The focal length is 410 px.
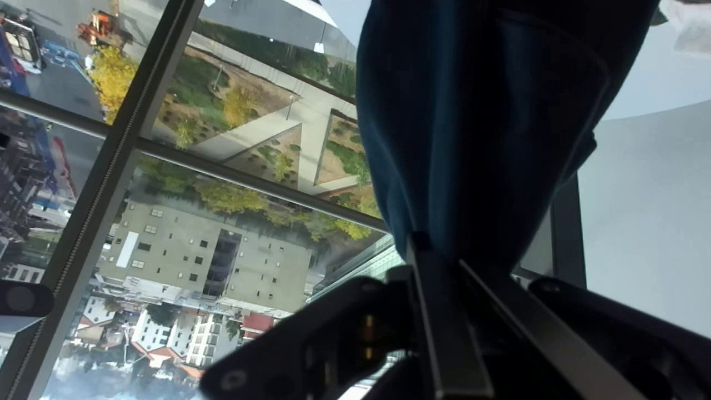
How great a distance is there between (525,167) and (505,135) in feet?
0.04

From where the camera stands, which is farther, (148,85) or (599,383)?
(148,85)

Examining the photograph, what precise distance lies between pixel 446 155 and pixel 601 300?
0.202 feet

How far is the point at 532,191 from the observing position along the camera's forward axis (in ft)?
0.44

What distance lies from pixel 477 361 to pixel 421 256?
6.2 cm

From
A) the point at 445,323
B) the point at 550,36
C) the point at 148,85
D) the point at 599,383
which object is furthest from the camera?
the point at 148,85

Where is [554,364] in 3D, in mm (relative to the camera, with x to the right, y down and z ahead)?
(40, 33, 82)

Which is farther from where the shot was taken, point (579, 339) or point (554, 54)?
point (554, 54)

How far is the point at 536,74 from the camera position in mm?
126

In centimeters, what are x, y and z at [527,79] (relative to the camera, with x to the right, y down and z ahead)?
(5.3, -3.8, 12.7)

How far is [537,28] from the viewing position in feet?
0.41

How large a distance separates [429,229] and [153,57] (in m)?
1.18

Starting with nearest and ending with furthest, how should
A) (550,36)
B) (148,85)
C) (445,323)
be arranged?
(445,323) → (550,36) → (148,85)

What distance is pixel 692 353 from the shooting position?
0.309 feet

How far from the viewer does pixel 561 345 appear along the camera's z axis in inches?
3.47

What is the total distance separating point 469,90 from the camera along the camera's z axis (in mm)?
130

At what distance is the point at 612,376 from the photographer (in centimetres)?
7.6

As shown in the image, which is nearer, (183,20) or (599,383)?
(599,383)

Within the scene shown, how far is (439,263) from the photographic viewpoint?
133 mm

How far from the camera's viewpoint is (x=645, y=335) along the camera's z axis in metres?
0.10

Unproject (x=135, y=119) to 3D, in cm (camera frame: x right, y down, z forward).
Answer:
(-57.2, -21.3, 104.9)

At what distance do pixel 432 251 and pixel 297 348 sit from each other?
6.7 cm

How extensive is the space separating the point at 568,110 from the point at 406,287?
7.7cm
